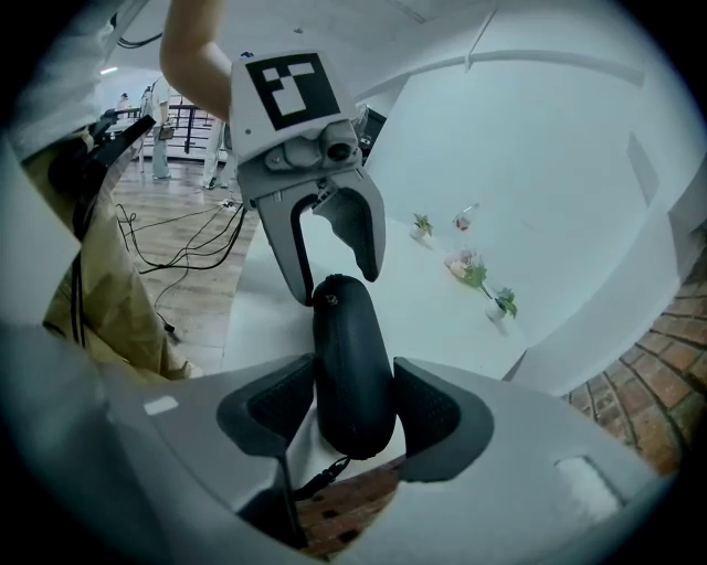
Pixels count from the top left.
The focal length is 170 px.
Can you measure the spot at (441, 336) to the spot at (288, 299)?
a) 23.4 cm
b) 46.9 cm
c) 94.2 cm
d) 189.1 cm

a) 23.4 cm

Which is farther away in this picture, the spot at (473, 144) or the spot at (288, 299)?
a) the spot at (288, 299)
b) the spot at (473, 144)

b) the spot at (473, 144)

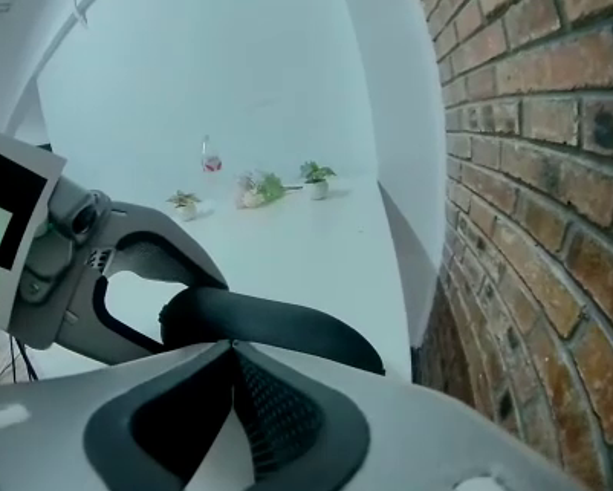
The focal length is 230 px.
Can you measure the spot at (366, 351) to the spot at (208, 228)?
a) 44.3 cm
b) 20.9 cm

a) 44.3 cm

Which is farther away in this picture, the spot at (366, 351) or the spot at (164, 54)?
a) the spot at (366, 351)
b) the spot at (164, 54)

b) the spot at (164, 54)

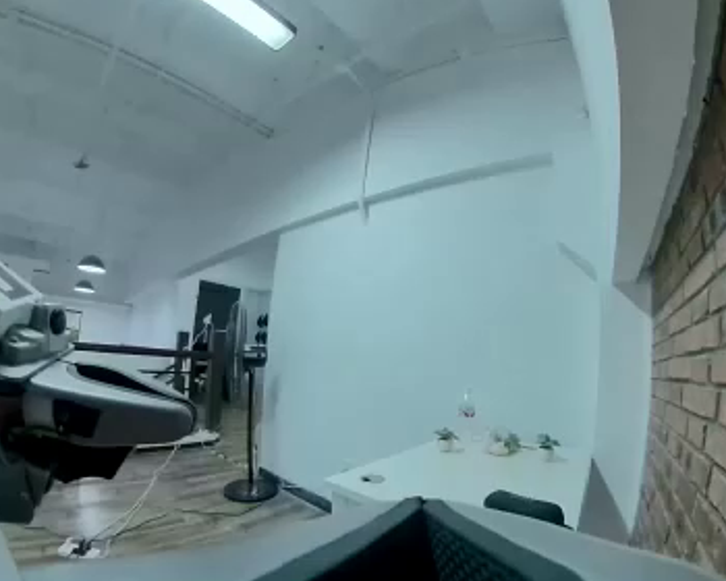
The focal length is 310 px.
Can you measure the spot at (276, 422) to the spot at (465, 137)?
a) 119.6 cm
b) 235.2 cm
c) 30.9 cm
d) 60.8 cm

b) 235.2 cm

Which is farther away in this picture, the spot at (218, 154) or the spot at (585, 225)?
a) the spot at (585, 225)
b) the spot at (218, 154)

b) the spot at (218, 154)

